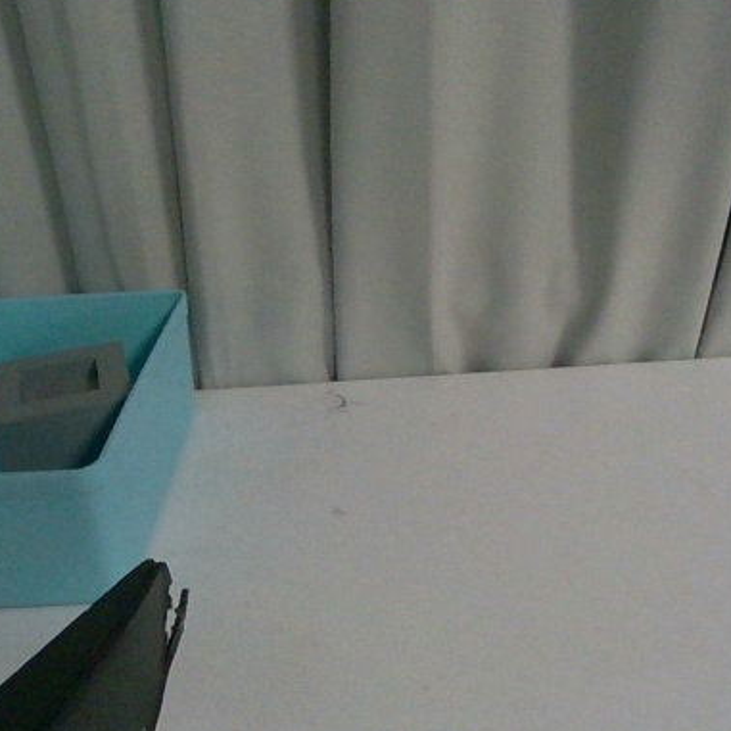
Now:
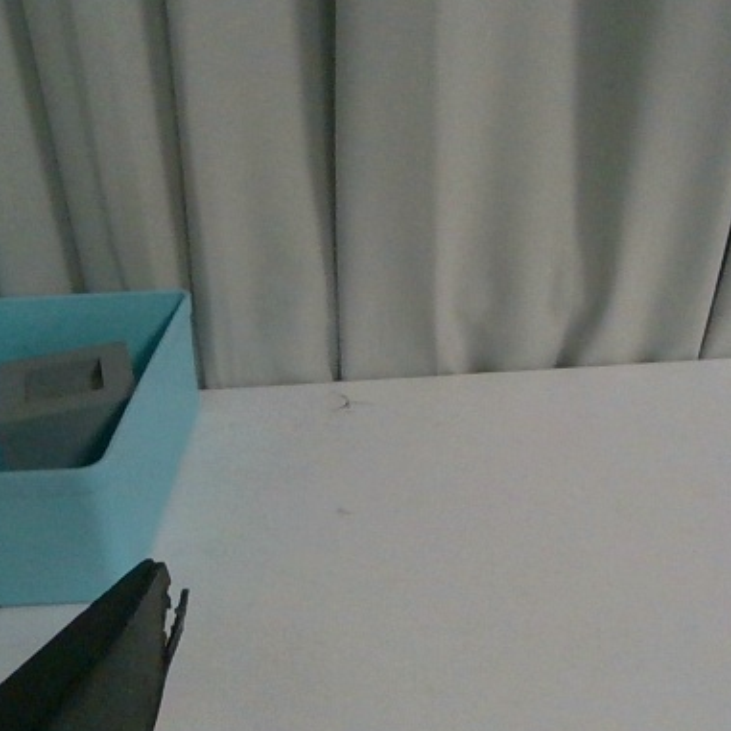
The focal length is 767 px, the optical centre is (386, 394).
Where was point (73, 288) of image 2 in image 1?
[69, 289]
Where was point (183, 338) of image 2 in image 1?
[179, 338]
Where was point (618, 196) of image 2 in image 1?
[615, 195]
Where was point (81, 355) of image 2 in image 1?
[77, 356]
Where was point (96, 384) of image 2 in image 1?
[92, 385]
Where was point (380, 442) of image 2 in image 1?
[378, 442]
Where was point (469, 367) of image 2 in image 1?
[466, 366]
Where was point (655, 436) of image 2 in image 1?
[652, 435]
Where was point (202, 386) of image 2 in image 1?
[198, 387]
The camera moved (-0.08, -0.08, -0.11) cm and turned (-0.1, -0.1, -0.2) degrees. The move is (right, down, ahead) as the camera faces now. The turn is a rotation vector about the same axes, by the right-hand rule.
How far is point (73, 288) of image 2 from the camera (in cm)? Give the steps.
In image 1: (69, 289)
Lens distortion: small
With the camera's turn undone = (69, 289) rotated by (0.1, 0.1, 0.2) degrees = (71, 287)
Disparity in x = 71 - 73 = -2 px, too small to triangulate
Estimated depth ≈ 61.5 cm
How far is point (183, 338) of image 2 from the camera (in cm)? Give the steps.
In image 1: (179, 338)
Lens distortion: small
With the camera's turn undone = (179, 338) rotated by (0.1, 0.1, 0.2) degrees = (181, 336)
Disparity in x = 181 - 183 = -2 px, too small to triangulate
Estimated depth ≈ 58.6 cm
